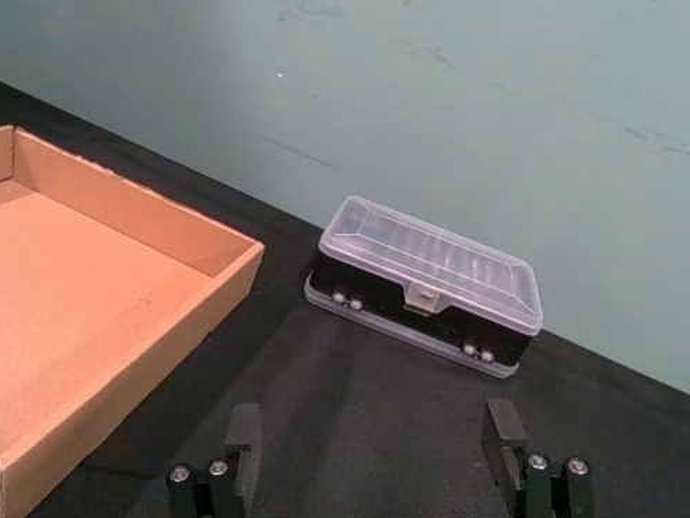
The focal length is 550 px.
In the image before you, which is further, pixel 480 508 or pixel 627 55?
pixel 627 55

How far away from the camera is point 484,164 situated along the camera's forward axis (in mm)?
676

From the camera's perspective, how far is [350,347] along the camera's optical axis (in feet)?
1.17

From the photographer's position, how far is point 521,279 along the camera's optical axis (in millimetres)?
405

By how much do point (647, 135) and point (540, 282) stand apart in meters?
0.21

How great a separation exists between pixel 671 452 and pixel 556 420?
0.09m

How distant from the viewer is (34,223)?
1.148 ft

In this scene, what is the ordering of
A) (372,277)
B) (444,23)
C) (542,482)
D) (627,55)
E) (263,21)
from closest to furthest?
1. (542,482)
2. (372,277)
3. (627,55)
4. (444,23)
5. (263,21)

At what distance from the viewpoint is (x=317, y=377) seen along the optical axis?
0.32 m

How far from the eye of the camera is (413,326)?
1.226 ft

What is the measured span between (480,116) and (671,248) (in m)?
0.27

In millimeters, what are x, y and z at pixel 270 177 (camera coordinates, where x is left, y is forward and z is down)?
(106, 779, -117)

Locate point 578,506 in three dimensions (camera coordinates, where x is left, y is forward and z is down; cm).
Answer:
(-5.4, 13.0, 5.7)

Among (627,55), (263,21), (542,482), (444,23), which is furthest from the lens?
(263,21)

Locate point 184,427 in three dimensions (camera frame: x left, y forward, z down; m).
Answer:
(0.076, 0.262, 0.080)

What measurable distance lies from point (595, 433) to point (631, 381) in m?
0.09

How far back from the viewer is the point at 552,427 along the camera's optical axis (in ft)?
1.18

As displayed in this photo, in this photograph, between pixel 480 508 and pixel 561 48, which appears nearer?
pixel 480 508

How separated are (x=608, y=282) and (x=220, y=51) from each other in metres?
0.58

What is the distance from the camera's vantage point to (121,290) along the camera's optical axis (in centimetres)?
32.4

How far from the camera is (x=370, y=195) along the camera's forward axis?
0.74 metres

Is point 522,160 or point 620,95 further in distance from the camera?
point 522,160

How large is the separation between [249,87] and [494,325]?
514 mm
